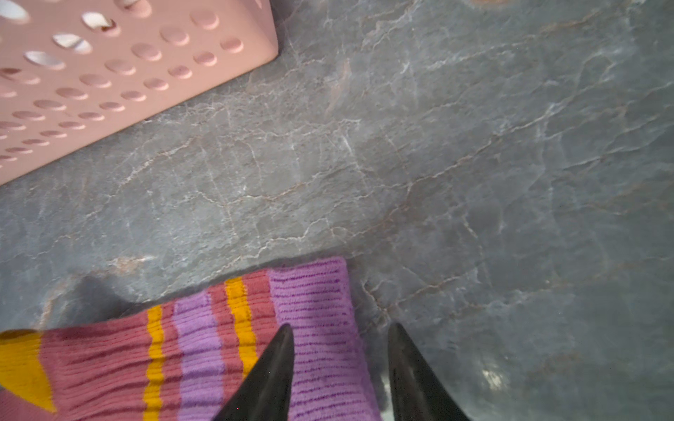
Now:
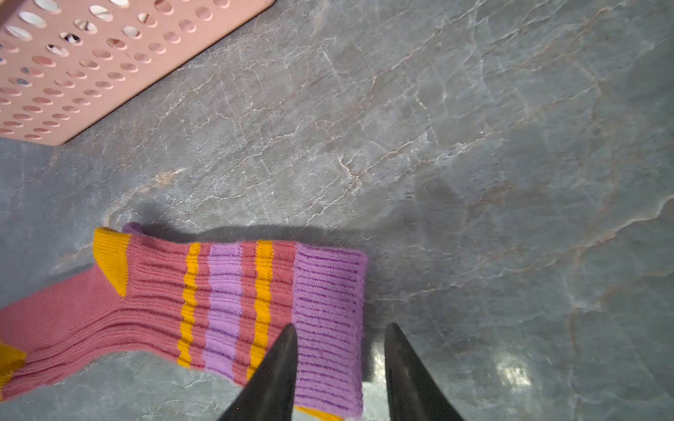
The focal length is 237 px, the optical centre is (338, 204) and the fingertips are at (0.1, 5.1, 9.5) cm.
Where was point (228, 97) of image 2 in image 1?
[212, 172]
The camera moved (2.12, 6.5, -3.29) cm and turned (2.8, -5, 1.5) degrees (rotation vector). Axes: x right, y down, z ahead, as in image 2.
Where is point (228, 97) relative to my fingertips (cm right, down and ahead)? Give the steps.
Match in image 1: (212, 172)
Lens distortion: small
With the camera's turn undone = (212, 172) rotated by (-2.8, 5, -1.5) degrees = (237, 188)
Shift in y = 188 - 97 = 91 px
Pixels from centre = 188 - 204 = -16 px
Depth = (focal length * move down - pixels from centre * move ahead) / shift = (237 * 6.5 - (-16) * (-3.29)) / 91 = (1540.5 - 52.64) / 91 = 1487.86 / 91 = 16.4 cm
Right of the camera ≈ -7.7 cm
Down from the camera ≈ -7.0 cm
Offset = (right, down, depth) - fingertips = (-7.7, -7.0, 16.4) - (0.1, 5.1, 9.5) = (-7.8, -12.1, 6.9) cm
Between the fingers? no
